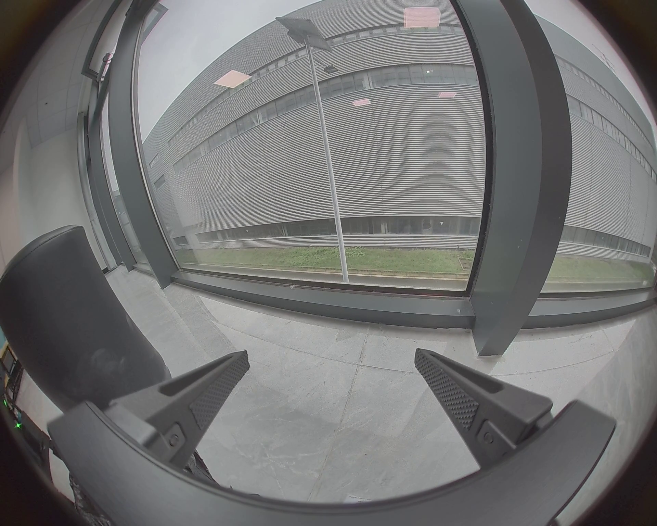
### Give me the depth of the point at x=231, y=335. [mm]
Its depth is about 414 millimetres.

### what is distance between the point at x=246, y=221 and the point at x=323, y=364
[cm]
That's roughly 43.5 centimetres.

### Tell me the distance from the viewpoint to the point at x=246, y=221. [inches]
I'd estimate 19.5 inches.

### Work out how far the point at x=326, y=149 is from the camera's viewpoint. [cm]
32.8 centimetres, roughly.

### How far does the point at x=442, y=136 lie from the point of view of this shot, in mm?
The depth is 233 millimetres.

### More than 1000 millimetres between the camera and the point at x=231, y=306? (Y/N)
N

